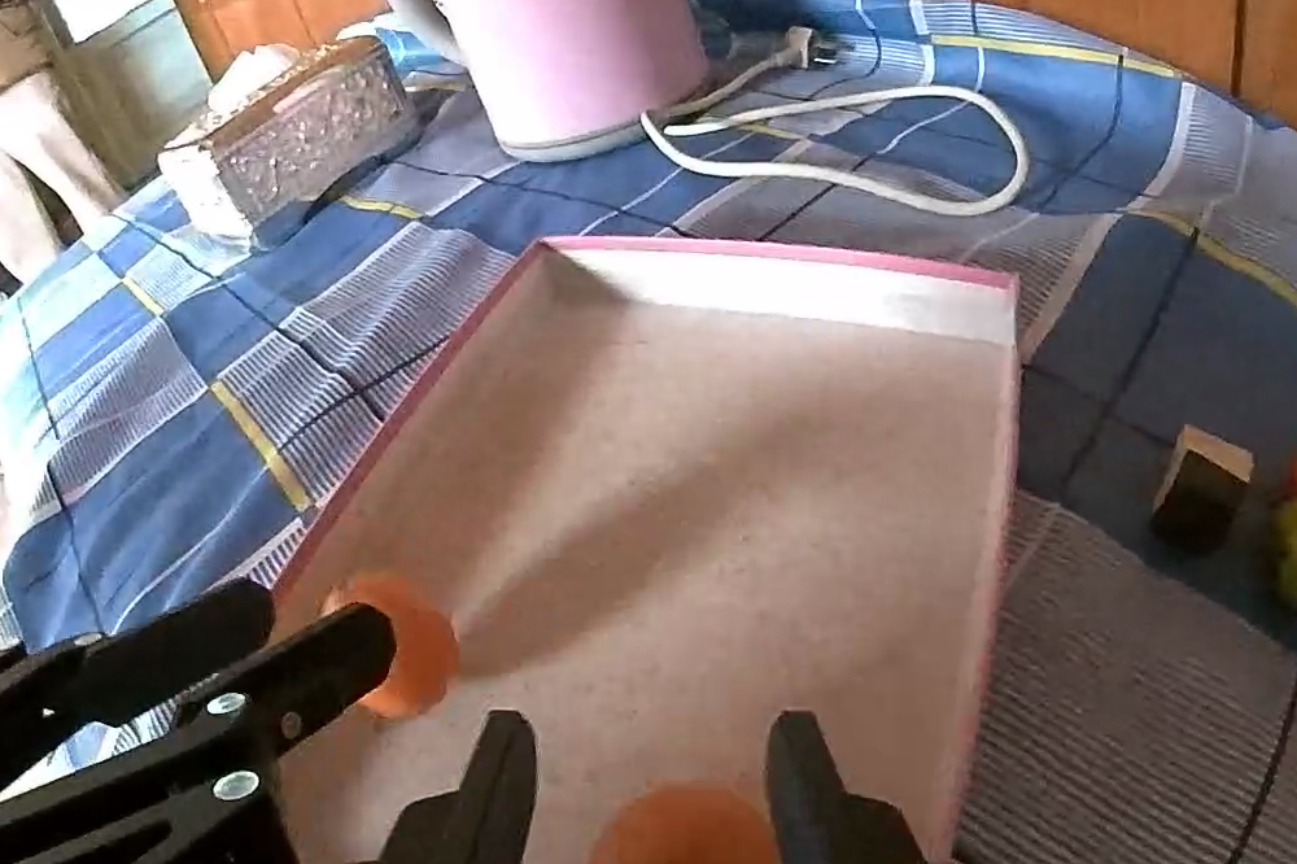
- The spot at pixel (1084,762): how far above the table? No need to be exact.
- 0.00m
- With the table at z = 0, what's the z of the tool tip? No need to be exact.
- 0.07m
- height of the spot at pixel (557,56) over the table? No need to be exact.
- 0.06m
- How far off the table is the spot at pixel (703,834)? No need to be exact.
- 0.03m
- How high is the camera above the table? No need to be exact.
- 0.19m
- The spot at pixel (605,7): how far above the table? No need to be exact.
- 0.08m
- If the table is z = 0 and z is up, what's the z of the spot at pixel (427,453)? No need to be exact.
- 0.02m
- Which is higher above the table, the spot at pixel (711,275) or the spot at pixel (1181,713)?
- the spot at pixel (711,275)
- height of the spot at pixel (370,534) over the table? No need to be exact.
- 0.02m
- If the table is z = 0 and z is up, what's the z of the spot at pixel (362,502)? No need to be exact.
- 0.03m
